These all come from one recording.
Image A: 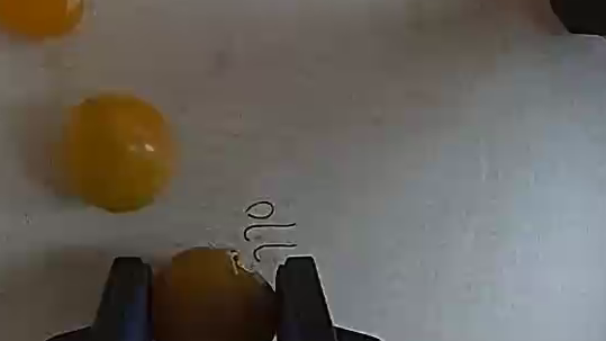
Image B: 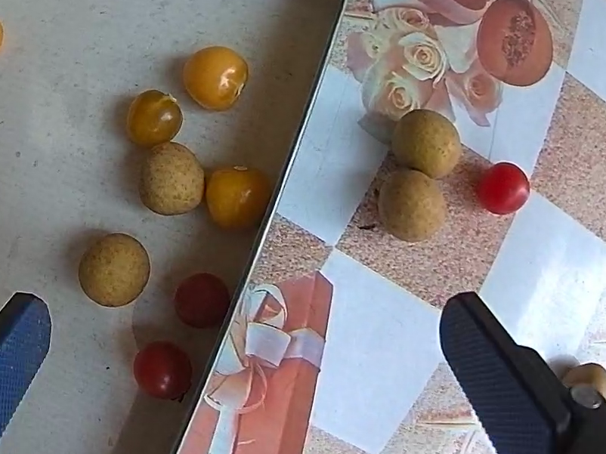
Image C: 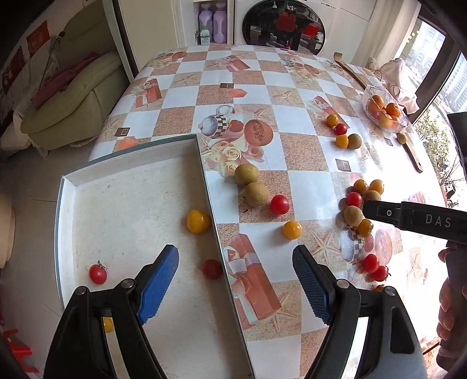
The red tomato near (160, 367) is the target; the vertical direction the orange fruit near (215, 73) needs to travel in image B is down.
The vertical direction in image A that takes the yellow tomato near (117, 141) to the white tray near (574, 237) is down.
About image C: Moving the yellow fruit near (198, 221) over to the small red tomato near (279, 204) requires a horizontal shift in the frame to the right.
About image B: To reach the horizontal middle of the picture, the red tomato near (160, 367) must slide right.
